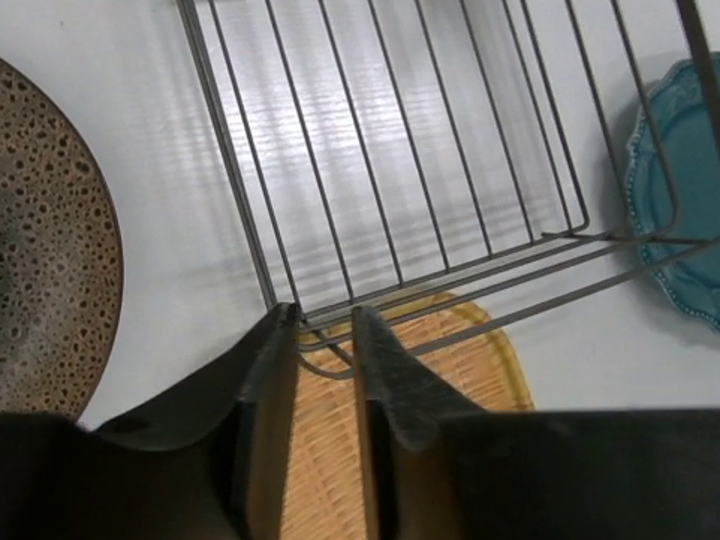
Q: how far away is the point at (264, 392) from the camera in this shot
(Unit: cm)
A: approximately 8.9 cm
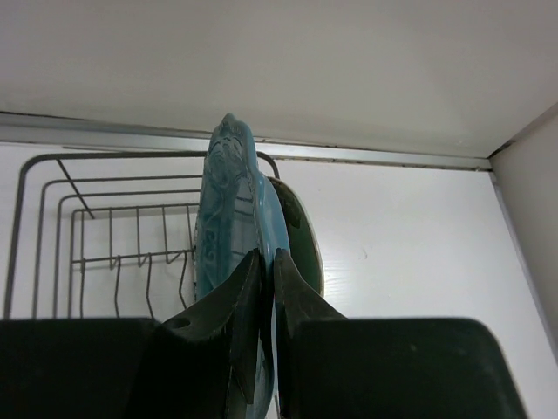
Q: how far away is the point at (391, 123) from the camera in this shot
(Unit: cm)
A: approximately 55.3 cm
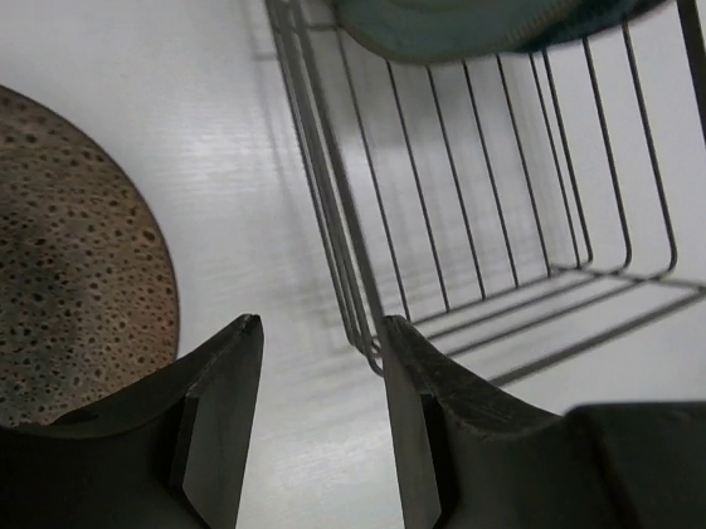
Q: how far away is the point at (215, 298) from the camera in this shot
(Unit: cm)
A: approximately 28.4 cm
